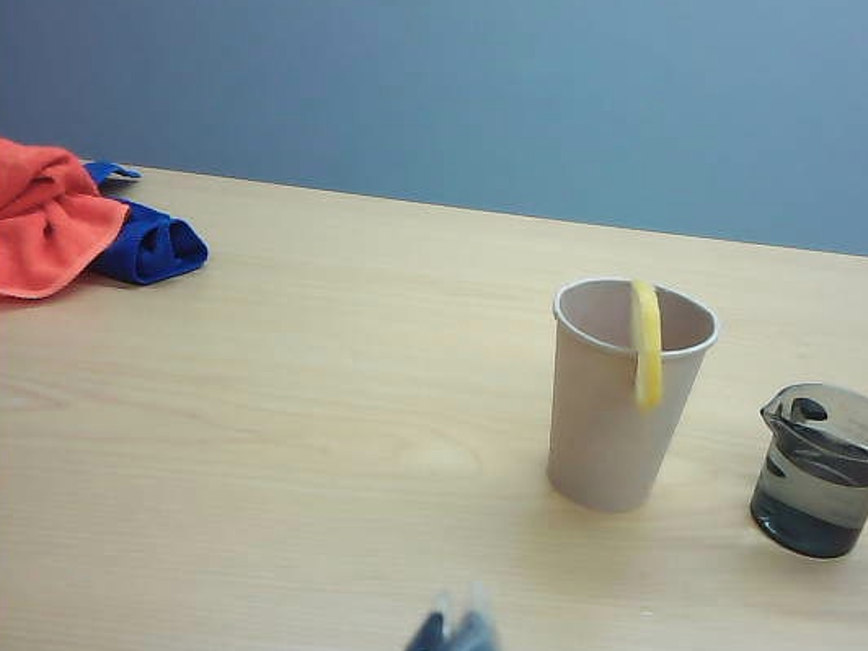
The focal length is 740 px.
need width of the paper cup near (615, 397)
Use a full sentence. -> The width across the paper cup near (615, 397) works out to 58 mm.
What depth would a depth sensor at the camera report for the paper cup near (615, 397)? Use a full sentence. -> Measured from the camera, the paper cup near (615, 397) is 305 mm away.
